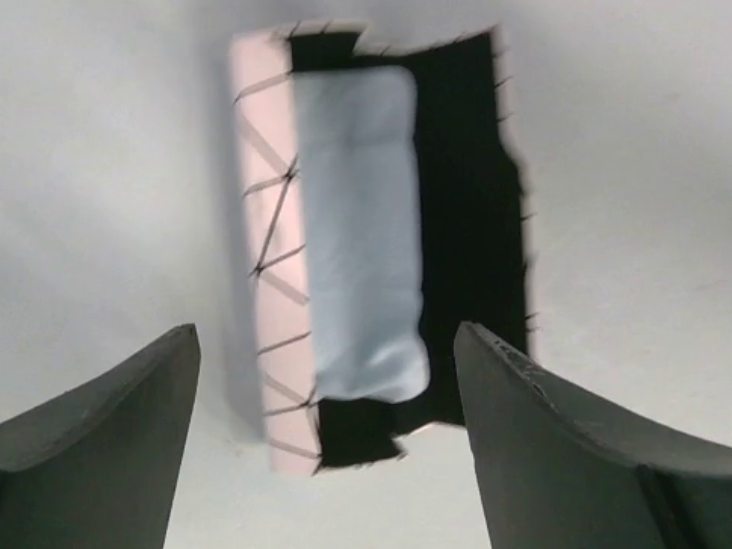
the spot at (516,38) z distance from camera: 249 millimeters.
3D dist the spot at (516,38) to the spot at (121,348): 207 millimeters.
measured depth of the spot at (684,192): 269 millimeters.
camera proximity the spot at (121,348) vs the spot at (634,439): The spot at (634,439).
the spot at (457,151) depth estimate: 248 millimeters.
lens-to-spot at (421,138) distance: 244 millimeters.
distance the spot at (164,378) to the spot at (457,151): 169 millimeters.
measured distance the spot at (684,192) to the spot at (421,138): 123 millimeters.
